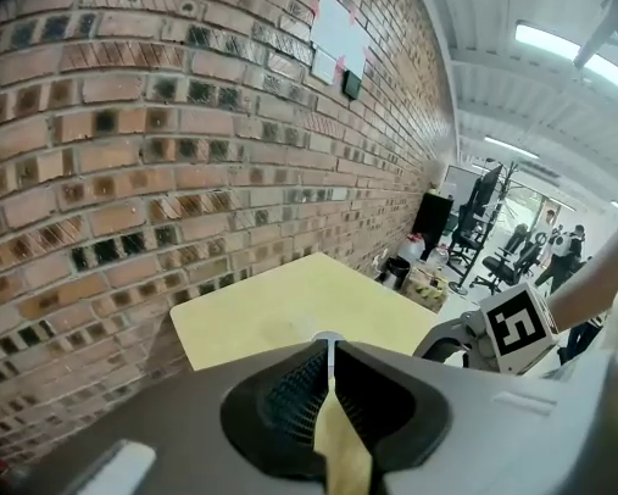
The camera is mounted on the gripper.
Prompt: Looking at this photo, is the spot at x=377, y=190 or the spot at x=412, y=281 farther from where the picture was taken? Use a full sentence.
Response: Looking at the spot at x=377, y=190 and the spot at x=412, y=281, the one further back is the spot at x=412, y=281.

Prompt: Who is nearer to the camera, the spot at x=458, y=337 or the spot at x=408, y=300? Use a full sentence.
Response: In the comparison between the spot at x=458, y=337 and the spot at x=408, y=300, the closer to the camera is the spot at x=458, y=337.

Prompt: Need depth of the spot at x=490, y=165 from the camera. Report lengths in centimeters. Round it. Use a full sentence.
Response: Measured from the camera, the spot at x=490, y=165 is 284 cm away.

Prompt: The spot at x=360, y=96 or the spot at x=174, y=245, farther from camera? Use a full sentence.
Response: Of the spot at x=360, y=96 and the spot at x=174, y=245, the one with the larger depth is the spot at x=360, y=96.

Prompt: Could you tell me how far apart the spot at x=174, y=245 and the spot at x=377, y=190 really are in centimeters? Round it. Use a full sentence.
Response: The distance of the spot at x=174, y=245 from the spot at x=377, y=190 is about 104 cm.

